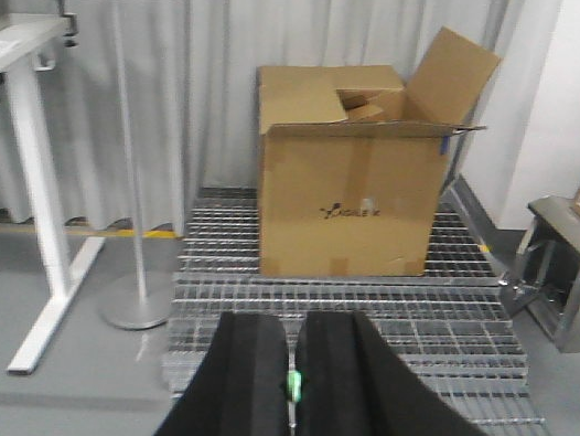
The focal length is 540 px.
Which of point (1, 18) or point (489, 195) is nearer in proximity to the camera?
point (1, 18)

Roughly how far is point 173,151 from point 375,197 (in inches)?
32.19

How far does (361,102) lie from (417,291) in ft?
2.088

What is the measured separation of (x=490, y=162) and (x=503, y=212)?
19.9 centimetres

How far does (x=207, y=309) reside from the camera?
5.037 ft

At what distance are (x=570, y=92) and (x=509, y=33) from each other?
0.916ft

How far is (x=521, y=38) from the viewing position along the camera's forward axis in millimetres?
1841

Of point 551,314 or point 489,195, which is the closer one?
point 551,314

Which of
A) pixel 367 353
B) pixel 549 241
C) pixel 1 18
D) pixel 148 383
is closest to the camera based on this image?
pixel 367 353

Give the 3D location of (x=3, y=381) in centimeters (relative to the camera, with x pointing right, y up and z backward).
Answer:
(-76.3, -43.6, -147.7)

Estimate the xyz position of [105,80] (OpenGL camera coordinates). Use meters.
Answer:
(-0.634, 0.475, -1.873)

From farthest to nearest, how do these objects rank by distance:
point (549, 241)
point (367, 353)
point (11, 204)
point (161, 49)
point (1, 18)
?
point (11, 204)
point (161, 49)
point (549, 241)
point (1, 18)
point (367, 353)

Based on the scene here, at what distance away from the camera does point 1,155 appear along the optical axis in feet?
6.468

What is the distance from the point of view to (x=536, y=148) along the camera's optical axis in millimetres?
1908

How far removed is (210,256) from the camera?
1683 millimetres

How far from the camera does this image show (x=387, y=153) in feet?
4.623

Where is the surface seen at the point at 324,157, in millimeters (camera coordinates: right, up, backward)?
(90, 157, -1401)

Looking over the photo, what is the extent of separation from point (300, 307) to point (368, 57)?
37.27 inches

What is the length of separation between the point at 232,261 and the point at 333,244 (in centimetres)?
33.2

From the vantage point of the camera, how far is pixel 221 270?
5.332ft

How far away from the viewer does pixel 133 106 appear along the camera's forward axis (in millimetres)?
1898

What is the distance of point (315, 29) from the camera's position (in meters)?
1.872

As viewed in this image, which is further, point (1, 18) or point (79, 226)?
point (79, 226)
